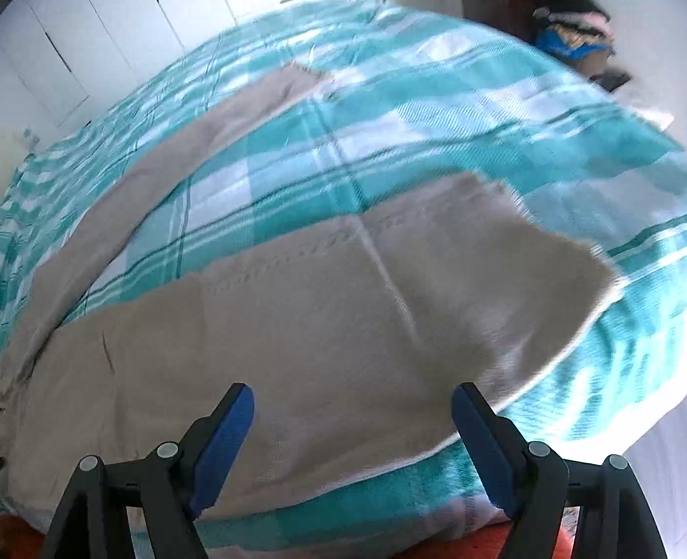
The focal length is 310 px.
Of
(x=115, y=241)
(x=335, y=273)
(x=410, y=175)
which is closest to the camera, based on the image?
(x=335, y=273)

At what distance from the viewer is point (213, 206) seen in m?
0.246

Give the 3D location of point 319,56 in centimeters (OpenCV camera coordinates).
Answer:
(-3.9, -34.3, 37.7)

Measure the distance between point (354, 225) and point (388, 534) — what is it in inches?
6.61

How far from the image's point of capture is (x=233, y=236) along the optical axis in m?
0.215

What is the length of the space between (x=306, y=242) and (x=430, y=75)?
246 mm

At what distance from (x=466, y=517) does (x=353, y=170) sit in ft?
0.741

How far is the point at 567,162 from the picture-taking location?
0.169 metres

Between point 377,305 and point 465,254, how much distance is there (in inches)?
1.94

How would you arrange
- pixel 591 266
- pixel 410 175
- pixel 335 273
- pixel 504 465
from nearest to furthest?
pixel 504 465 < pixel 591 266 < pixel 335 273 < pixel 410 175

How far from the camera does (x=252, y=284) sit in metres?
0.180

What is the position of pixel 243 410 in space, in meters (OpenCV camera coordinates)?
(-0.034, 0.044, 0.093)

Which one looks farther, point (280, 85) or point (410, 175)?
point (280, 85)

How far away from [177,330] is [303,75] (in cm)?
36.3

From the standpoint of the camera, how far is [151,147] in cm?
39.4

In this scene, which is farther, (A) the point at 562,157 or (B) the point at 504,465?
(A) the point at 562,157

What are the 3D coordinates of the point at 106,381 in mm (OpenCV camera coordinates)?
(-180, 71, 169)

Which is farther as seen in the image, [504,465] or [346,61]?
[346,61]

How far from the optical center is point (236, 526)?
11.5 cm

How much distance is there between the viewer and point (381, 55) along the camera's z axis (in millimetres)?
324

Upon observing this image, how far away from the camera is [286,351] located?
0.142 metres

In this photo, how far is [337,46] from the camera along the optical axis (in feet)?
1.263

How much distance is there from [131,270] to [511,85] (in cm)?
43.1
